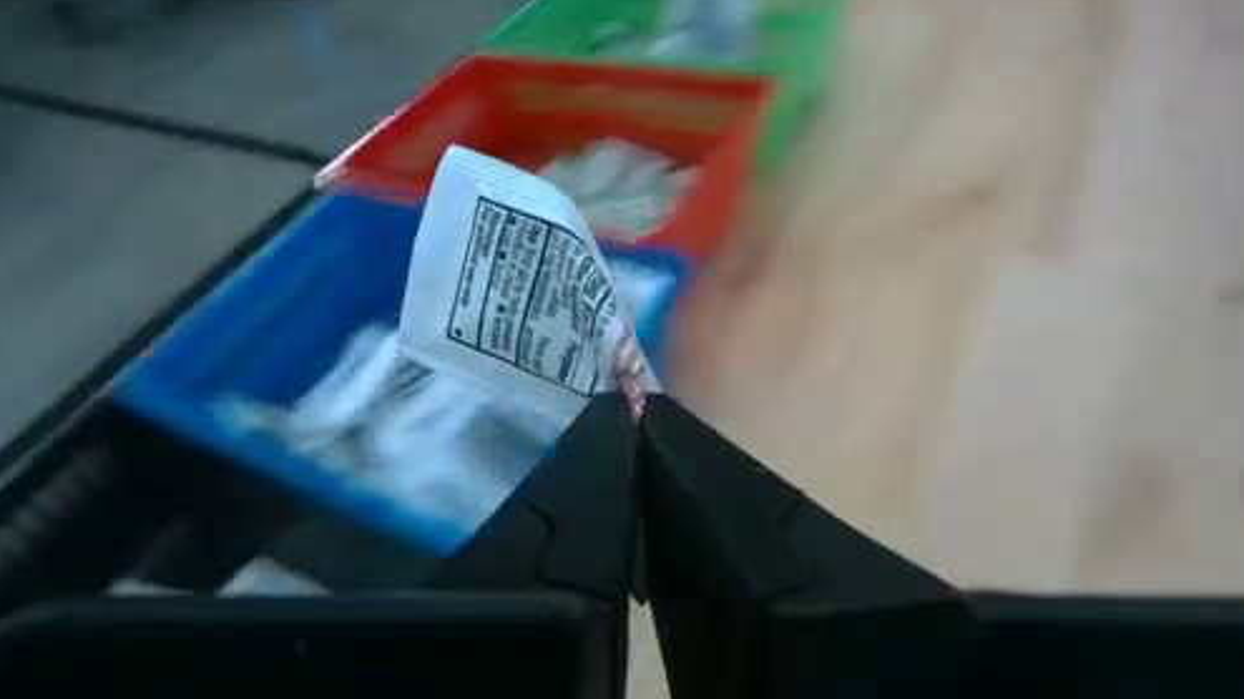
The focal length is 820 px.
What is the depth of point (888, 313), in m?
0.29
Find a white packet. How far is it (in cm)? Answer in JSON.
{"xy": [513, 320], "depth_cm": 12.0}
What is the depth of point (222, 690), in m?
0.04
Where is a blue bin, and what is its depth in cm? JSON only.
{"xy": [257, 340], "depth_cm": 29.5}
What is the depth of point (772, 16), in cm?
40.9
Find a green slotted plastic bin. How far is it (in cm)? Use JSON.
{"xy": [591, 18], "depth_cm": 44.9}
